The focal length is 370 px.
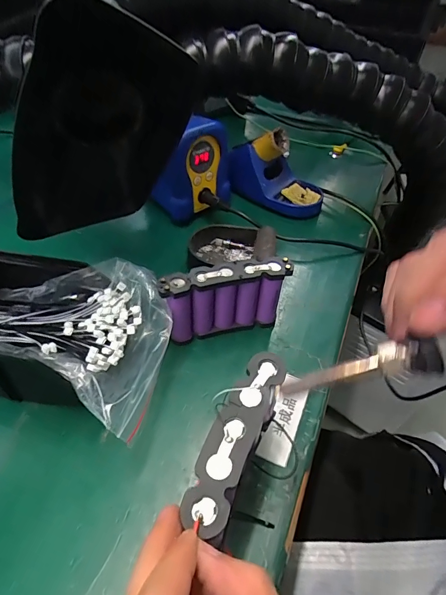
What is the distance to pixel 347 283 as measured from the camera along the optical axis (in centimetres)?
43.5

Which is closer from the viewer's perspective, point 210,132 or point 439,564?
point 439,564

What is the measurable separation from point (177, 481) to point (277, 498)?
0.245ft

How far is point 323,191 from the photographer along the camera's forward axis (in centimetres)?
54.6

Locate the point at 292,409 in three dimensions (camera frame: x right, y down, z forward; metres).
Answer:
(0.060, 0.096, 0.318)

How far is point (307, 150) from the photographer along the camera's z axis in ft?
2.305

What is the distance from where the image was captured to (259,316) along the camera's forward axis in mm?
370

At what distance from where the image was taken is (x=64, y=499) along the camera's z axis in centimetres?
26.5

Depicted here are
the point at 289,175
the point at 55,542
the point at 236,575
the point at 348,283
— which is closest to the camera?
the point at 236,575

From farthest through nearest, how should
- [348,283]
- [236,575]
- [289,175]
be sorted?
[289,175], [348,283], [236,575]

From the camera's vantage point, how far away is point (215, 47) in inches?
17.59

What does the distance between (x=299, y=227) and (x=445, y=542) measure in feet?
1.276

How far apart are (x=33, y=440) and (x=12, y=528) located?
5.9cm

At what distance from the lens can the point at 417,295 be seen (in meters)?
0.155

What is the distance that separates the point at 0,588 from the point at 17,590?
0.011 meters

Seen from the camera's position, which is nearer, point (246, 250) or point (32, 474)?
point (32, 474)

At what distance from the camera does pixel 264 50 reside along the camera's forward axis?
0.449 m

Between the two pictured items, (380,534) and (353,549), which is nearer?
(353,549)

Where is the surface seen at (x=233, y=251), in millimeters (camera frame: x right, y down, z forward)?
(13, -57, 456)

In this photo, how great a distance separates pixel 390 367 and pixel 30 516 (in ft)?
0.847

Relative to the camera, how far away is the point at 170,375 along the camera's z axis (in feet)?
1.109

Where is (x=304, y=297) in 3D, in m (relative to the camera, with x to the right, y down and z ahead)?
(0.091, 0.000, 0.414)

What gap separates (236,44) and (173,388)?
15.85 inches
